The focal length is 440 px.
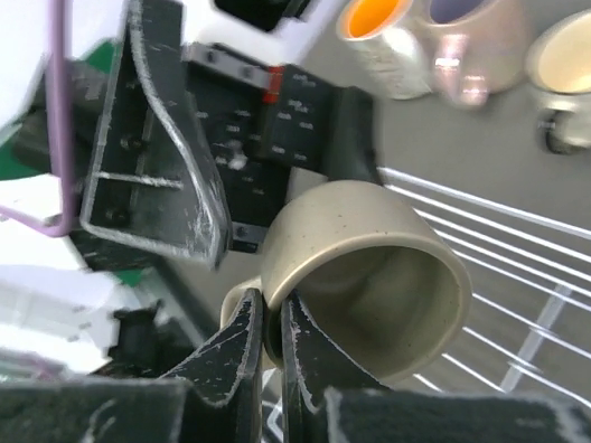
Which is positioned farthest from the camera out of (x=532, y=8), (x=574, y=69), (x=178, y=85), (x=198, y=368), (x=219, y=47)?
(x=532, y=8)

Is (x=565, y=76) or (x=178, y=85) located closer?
(x=178, y=85)

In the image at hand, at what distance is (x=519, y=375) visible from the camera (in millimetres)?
365

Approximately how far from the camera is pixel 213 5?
0.718 feet

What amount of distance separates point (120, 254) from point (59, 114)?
11.9cm

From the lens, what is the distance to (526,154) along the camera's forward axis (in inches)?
17.80

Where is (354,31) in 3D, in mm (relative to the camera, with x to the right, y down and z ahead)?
(72, -232, 546)

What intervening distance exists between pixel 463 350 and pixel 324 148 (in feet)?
0.87

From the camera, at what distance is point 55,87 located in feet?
0.73

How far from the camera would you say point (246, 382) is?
0.07 m

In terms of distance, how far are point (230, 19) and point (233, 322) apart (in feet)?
0.57

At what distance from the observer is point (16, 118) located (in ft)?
2.13

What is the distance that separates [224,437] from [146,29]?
163mm

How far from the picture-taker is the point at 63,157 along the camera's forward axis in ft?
0.79

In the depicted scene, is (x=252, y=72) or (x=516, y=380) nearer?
(x=252, y=72)

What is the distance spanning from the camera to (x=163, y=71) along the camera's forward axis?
16.4 centimetres

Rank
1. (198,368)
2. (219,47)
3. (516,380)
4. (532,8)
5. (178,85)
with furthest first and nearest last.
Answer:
(532,8)
(516,380)
(219,47)
(178,85)
(198,368)

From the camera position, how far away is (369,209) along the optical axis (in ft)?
0.45

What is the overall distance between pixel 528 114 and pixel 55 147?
1.477ft

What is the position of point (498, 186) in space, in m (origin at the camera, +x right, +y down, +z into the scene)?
(0.209, -0.036, 0.455)

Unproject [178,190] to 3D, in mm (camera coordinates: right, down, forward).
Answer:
(-40, -10, 149)

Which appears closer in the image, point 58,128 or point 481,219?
point 58,128

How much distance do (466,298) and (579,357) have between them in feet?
0.94
